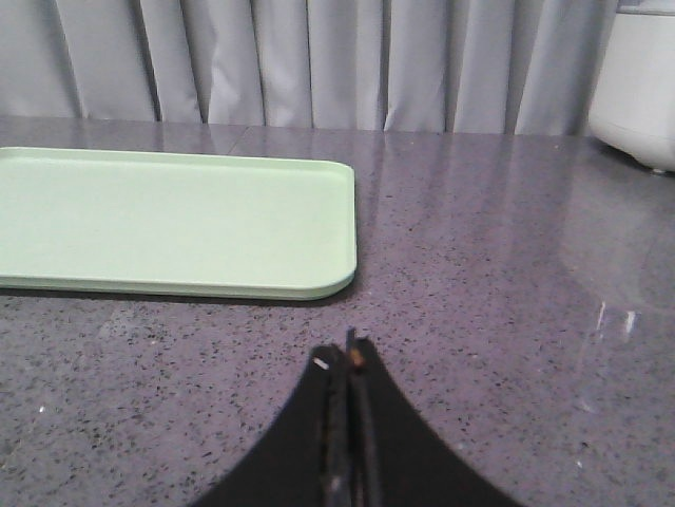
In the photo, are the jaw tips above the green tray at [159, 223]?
no
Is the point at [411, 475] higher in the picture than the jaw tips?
no
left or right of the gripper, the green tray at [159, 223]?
left
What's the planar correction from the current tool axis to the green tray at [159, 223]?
left by 13.8 centimeters, down by 5.6 centimeters
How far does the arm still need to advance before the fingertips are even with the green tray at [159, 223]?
27.9 centimeters
